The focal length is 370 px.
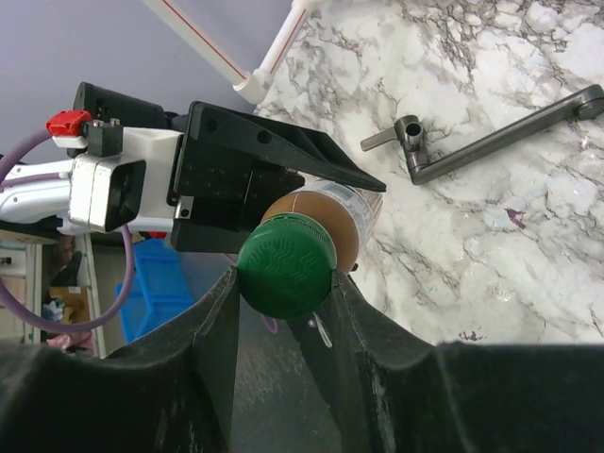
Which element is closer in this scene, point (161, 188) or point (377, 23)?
point (161, 188)

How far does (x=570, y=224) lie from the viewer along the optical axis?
0.341 metres

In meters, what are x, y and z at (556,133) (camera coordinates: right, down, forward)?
(0.246, -0.093, 0.357)

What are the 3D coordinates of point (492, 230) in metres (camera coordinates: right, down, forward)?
(0.200, 0.002, 0.392)

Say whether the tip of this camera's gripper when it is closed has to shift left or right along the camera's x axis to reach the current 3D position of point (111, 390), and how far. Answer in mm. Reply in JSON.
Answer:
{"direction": "left", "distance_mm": 19}

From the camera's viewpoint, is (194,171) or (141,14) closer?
(194,171)

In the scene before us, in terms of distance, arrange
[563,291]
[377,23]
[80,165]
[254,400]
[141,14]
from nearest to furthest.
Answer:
[80,165] < [563,291] < [377,23] < [141,14] < [254,400]

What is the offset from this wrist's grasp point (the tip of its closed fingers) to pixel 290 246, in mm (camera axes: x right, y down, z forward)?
(0, -13, -10)

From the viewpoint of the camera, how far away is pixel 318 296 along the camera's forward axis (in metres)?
0.141

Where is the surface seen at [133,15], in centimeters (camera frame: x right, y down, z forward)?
(-27.1, -33.7, 57.7)

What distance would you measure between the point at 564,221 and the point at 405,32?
1.071 ft

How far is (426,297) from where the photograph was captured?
439mm

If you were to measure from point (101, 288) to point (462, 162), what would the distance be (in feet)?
8.961

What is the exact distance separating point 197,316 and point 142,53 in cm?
66.2

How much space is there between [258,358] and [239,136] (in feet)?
1.718

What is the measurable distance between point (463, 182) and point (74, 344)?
2.216 meters

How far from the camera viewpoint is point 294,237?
0.455 feet

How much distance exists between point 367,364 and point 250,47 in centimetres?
74.4

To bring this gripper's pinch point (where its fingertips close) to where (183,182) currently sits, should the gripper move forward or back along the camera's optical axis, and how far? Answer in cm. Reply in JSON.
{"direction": "forward", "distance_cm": 8.9}

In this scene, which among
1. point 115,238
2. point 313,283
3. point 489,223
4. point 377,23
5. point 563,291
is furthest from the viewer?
point 115,238

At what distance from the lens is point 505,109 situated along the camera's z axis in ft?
1.297

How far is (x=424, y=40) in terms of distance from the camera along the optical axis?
1.576ft

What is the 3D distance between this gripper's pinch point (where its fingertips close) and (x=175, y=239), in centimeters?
12.2

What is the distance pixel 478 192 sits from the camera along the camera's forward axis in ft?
1.338

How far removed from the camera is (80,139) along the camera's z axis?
20.6cm

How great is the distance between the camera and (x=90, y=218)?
205 millimetres
